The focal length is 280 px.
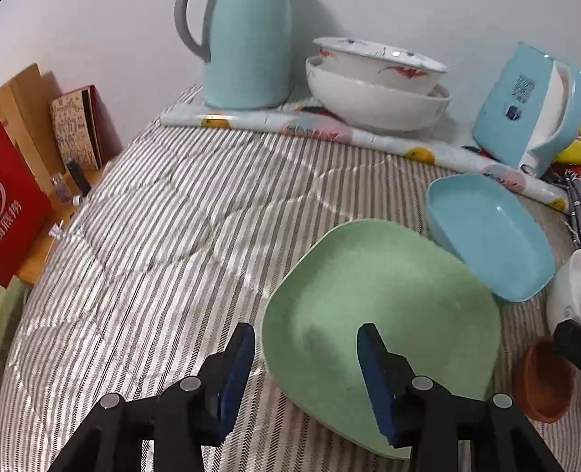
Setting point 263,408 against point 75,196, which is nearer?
point 263,408

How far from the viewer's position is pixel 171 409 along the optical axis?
62mm

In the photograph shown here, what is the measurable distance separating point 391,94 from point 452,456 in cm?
29.3

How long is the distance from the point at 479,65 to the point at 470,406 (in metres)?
0.52

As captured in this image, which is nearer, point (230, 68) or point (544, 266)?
point (544, 266)

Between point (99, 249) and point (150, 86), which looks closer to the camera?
point (99, 249)

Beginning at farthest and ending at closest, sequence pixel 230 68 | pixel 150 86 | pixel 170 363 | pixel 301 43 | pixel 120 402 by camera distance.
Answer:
pixel 150 86, pixel 301 43, pixel 230 68, pixel 170 363, pixel 120 402

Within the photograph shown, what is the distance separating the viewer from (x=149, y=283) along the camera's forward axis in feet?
0.65

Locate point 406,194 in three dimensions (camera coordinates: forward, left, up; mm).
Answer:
(268, -117, 44)

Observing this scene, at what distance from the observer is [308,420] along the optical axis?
14.1cm

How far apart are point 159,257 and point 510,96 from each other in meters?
0.47

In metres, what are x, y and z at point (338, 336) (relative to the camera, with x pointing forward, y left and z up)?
(0.164, -0.029, -0.062)

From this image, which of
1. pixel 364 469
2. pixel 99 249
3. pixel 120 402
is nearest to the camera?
pixel 120 402

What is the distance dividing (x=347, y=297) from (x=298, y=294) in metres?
0.03

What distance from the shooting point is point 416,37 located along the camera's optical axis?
0.34 m

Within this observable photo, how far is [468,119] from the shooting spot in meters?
0.41

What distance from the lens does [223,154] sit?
0.29 m

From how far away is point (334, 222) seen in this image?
0.787 feet

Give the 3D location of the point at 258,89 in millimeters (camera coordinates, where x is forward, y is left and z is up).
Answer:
(336, 44, 195)

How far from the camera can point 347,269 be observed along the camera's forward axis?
0.611 feet

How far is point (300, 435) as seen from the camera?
5.31 inches

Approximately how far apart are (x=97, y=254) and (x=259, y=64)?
0.29m

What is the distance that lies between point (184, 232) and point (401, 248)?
17.6 centimetres
